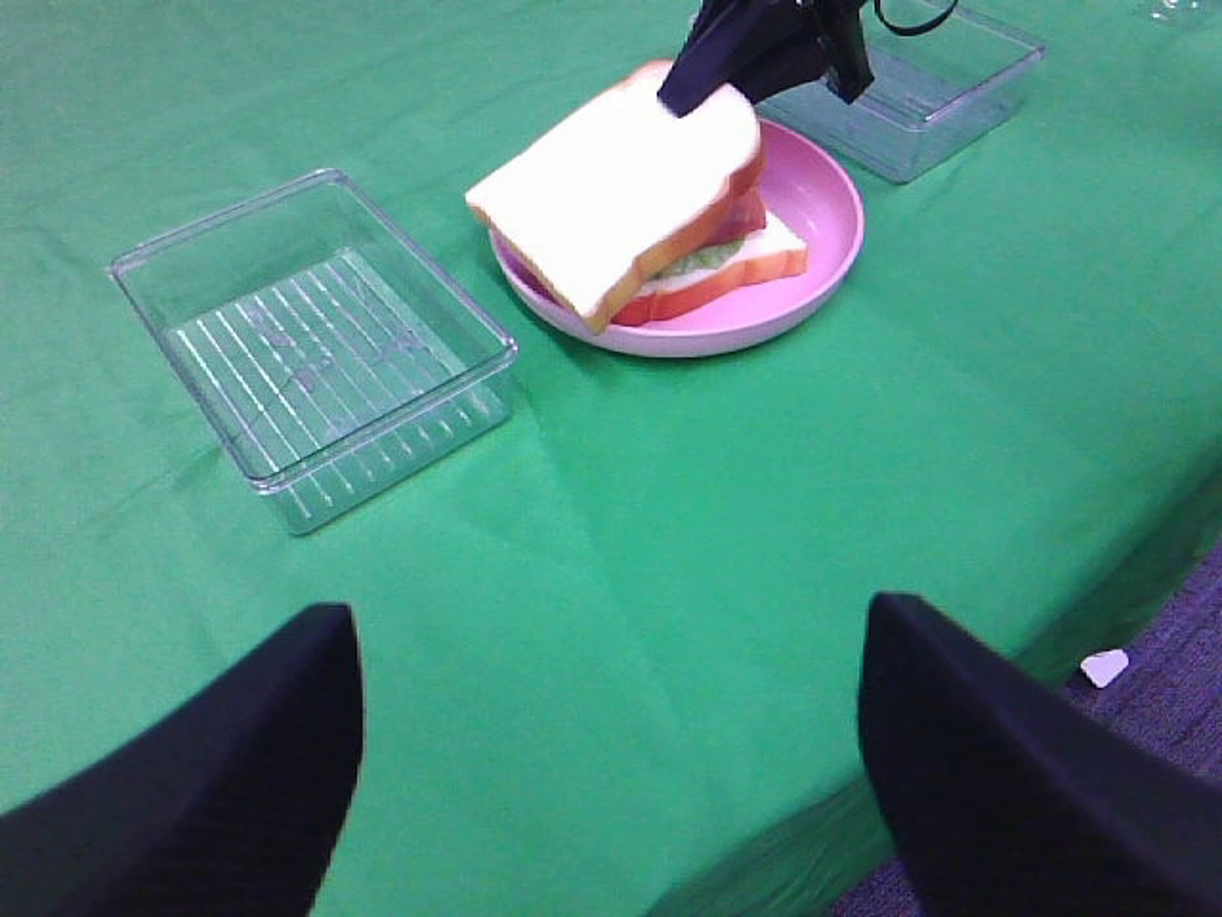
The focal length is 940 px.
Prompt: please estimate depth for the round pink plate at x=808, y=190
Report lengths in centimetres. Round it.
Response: 57

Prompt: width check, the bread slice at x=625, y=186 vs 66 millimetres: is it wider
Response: yes

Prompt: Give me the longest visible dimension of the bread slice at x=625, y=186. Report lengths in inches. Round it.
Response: 5

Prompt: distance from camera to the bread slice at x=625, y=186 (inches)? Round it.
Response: 19

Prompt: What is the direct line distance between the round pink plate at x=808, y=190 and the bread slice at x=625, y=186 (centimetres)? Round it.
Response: 15

